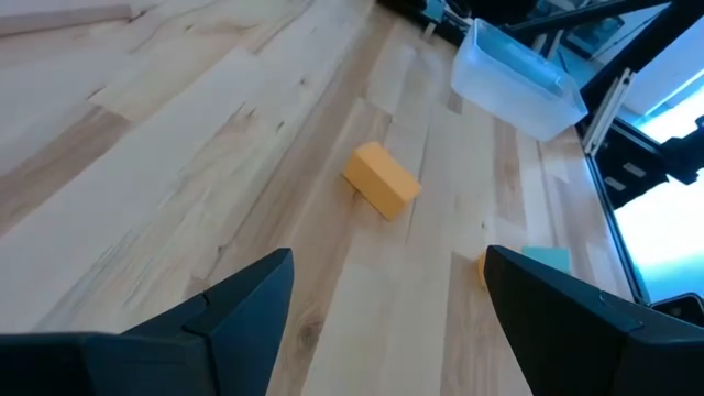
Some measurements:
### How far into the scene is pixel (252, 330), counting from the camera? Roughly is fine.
Approximately 3 inches

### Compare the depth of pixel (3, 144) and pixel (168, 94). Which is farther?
Pixel (168, 94)

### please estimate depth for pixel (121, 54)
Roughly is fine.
Approximately 11 inches

